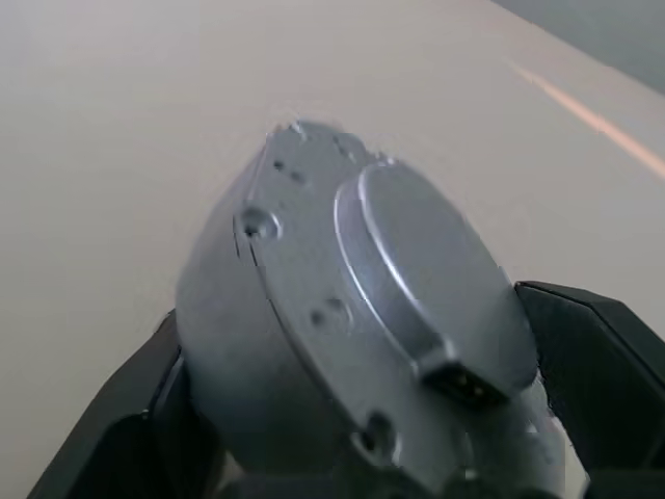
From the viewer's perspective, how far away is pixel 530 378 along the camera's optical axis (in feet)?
0.259

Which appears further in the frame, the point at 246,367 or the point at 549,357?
the point at 549,357

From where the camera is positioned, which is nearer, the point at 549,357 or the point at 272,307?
the point at 272,307

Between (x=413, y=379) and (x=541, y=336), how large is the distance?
40 mm

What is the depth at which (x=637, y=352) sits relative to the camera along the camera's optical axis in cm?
6.5

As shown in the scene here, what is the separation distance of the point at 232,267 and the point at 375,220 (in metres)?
0.027

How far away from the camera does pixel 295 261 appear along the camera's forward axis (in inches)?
2.53

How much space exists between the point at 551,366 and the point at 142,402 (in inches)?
3.02

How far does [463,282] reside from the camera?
0.083 meters

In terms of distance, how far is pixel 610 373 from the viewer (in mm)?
69

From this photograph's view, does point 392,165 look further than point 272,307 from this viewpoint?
Yes

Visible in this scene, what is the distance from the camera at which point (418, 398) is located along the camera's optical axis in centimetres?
6.4

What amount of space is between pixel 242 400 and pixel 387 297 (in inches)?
1.08

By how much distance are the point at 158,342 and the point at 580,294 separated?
8.2 cm

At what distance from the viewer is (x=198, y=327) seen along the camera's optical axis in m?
0.067

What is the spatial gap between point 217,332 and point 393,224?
37 mm

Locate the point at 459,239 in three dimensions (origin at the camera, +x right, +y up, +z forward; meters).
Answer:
(0.029, 0.003, 0.096)

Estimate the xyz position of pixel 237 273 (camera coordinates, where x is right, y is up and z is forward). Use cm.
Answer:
(-1.5, -0.3, 6.4)

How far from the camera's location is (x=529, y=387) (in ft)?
0.255

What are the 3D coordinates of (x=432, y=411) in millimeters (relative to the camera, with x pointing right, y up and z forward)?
(16, -25, 64)

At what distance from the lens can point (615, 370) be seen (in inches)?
2.67
